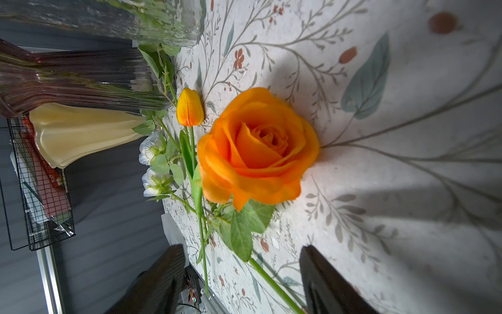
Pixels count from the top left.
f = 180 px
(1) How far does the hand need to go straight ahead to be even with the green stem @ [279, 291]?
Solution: 28 millimetres
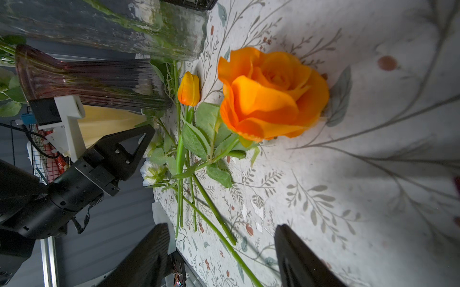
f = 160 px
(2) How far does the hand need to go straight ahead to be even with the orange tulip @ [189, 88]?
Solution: 180 millimetres
